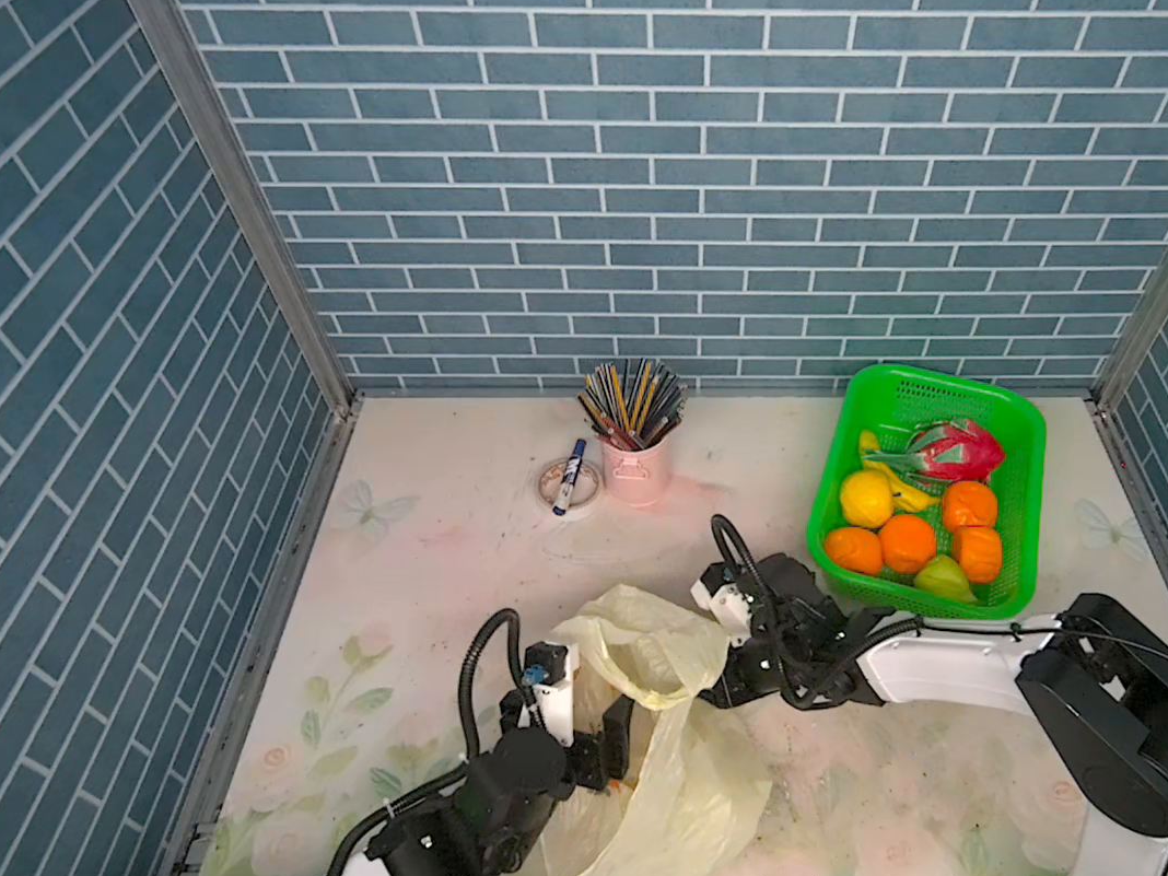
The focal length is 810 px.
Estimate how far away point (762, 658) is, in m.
0.80
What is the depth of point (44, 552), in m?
0.70
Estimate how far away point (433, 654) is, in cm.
96.9
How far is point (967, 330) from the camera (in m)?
1.19
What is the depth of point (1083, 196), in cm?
101.5
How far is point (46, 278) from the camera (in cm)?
69.6
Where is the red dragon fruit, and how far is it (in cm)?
(948, 451), 106.8 cm
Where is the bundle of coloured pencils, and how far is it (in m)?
(634, 406), 1.056 m
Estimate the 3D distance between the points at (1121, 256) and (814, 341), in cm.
42.6
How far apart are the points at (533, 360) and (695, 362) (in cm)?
24.6
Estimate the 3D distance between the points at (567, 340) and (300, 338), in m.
0.38
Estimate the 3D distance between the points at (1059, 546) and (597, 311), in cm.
70.8
